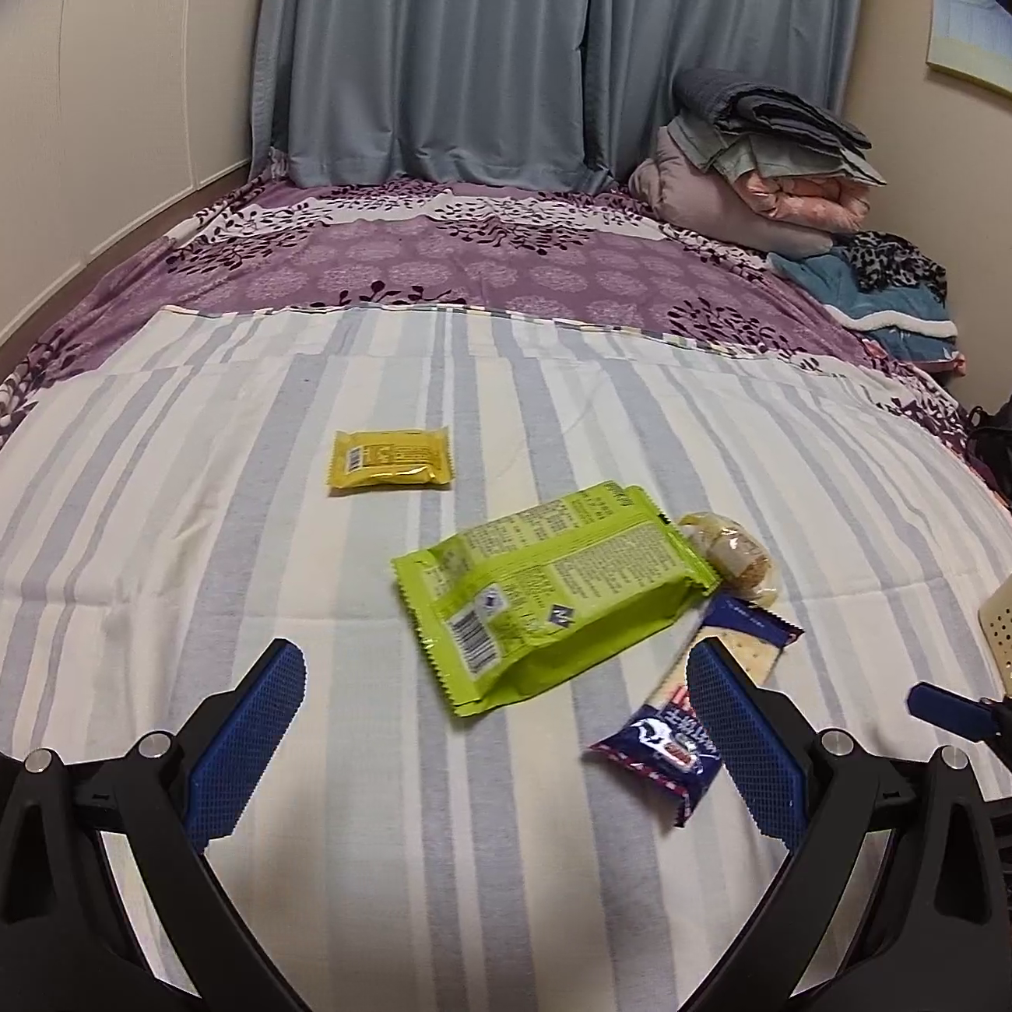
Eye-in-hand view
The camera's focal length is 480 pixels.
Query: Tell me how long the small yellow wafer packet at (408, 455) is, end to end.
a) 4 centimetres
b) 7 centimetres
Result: b
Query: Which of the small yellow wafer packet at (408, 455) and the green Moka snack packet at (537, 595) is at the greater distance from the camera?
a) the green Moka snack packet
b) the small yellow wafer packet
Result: b
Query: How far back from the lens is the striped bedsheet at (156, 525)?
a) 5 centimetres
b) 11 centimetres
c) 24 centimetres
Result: c
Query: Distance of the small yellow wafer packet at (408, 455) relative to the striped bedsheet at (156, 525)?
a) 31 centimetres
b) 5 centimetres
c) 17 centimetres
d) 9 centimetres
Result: c
